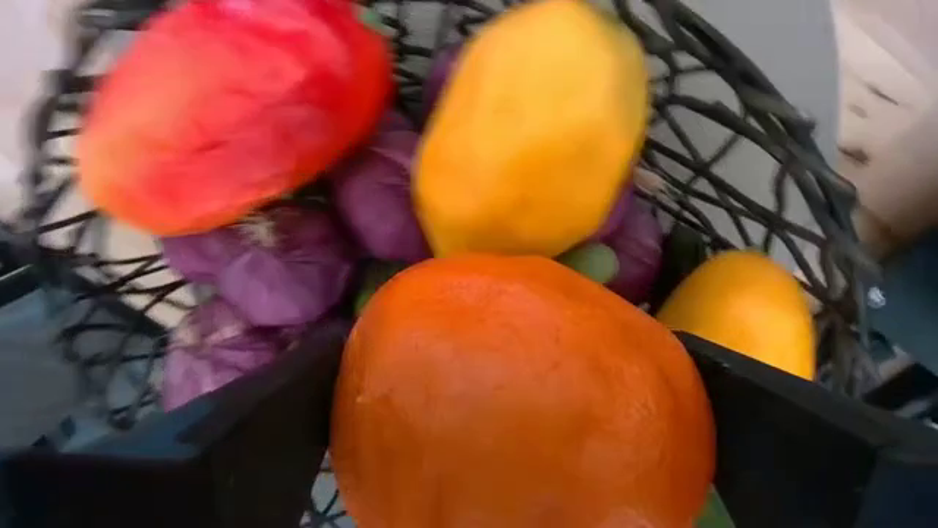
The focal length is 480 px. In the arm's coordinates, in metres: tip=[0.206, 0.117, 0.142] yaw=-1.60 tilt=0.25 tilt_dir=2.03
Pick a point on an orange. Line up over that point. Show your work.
Orange: at (522, 389)
Going straight down, the gripper lands at: (510, 349)
Error right in the image ≈ 0.006 m
Error up in the image ≈ 0.015 m, ignoring height (the point only appears below the landing spot because of the viewpoint)
Image right, in the arm's axes = (cos(yaw), sin(yaw)) = (cos(-1.60), sin(-1.60)) = (-0.029, -1.000)
Image up, in the arm's axes = (-sin(yaw), cos(yaw)) = (1.000, -0.029)
Move = error right × image right + error up × image up = 0.006 × (-0.029, -1.000) + 0.015 × (1.000, -0.029) = (0.015, -0.006) m
Goal = tip + move = (0.206, 0.117) + (0.015, -0.006) = (0.221, 0.111) m
Length of the move = √(0.015² + (-0.006)²) = 0.016 m
Already lined up (within 0.02 m)? 0.016 < 0.02, so yes
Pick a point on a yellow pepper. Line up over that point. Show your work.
Yellow pepper: at (529, 125)
Going straight down, the gripper lands at: (510, 349)
Error right in the image ≈ -0.001 m
Error up in the image ≈ 0.045 m
Image right, in the arm's axes = (cos(yaw), sin(yaw)) = (cos(-1.60), sin(-1.60)) = (-0.029, -1.000)
Image up, in the arm's axes = (-sin(yaw), cos(yaw)) = (1.000, -0.029)
Move = error right × image right + error up × image up = -0.001 × (-0.029, -1.000) + 0.045 × (1.000, -0.029) = (0.045, 0.000) m
Goal = tip + move = (0.206, 0.117) + (0.045, 0.000) = (0.251, 0.117) m
Length of the move = √(0.045² + 0.000²) = 0.045 m
Already lined up (within 0.02 m)? 0.045 ≥ 0.02, so no
